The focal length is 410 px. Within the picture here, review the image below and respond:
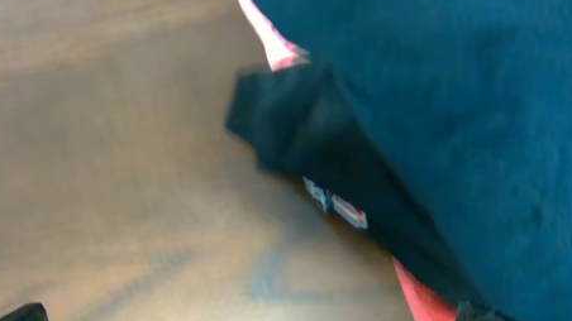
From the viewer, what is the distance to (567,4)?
26.4 centimetres

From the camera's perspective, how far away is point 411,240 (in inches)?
8.78

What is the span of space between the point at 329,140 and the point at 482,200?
0.287ft

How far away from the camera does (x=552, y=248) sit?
21.1 cm

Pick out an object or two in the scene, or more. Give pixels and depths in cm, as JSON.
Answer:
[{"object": "black cloth", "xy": [328, 149], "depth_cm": 25.1}]

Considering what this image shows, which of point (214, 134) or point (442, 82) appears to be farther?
point (214, 134)

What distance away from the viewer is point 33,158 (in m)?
0.299

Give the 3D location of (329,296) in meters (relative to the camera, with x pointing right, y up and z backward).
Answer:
(0.026, -0.084, -0.252)

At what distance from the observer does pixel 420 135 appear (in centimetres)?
22.9

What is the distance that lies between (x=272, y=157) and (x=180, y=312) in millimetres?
118

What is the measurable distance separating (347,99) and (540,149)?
105 mm

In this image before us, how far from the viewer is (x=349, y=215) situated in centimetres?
24.4

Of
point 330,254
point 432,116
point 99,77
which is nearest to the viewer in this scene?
point 432,116

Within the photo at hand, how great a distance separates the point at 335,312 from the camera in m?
0.248

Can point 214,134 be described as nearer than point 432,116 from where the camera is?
No

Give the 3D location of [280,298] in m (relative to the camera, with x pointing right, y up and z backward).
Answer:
(-0.004, -0.087, -0.254)

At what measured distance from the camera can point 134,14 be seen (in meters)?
0.332
